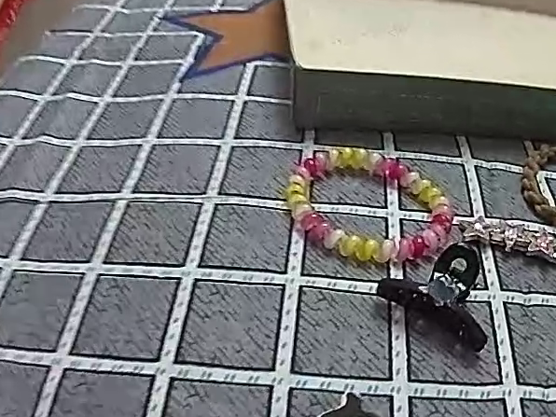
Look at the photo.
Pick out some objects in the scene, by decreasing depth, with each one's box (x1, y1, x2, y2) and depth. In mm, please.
- pink yellow beaded bracelet: [285, 147, 454, 264]; 230 mm
- black hair claw clip: [377, 244, 488, 353]; 213 mm

